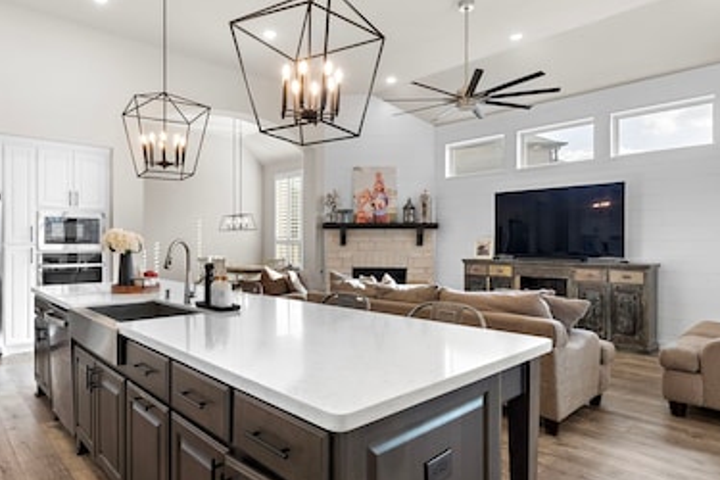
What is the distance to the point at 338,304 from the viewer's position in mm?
3155

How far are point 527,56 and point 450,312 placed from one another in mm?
4189

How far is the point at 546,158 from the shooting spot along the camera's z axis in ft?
23.8

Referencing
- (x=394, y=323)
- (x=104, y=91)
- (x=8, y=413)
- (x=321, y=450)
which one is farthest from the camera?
(x=104, y=91)

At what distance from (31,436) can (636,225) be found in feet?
21.5

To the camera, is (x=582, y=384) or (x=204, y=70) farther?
(x=204, y=70)

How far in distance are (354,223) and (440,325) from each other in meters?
5.63

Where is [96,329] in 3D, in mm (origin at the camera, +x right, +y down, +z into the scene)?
(-1272, 431, 2208)

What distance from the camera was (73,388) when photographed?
261 centimetres

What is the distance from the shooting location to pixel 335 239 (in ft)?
25.3

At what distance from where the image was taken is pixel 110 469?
2.15 m

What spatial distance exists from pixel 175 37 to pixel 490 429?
572 centimetres

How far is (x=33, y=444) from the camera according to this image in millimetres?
2750

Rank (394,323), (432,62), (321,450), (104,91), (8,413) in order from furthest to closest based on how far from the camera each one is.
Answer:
(432,62) > (104,91) > (8,413) > (394,323) > (321,450)

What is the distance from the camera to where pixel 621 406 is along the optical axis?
3.98 meters

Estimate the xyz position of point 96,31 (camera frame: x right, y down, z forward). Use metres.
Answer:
(-3.08, -2.41, 5.43)

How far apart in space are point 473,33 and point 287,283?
11.7 feet

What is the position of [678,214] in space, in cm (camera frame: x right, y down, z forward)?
(357, -28, 605)

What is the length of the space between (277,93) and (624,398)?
5.87 meters

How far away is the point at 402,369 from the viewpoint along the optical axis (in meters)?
1.39

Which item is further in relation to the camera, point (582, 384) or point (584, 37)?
point (584, 37)

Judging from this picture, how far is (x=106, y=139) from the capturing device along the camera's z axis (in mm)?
5490
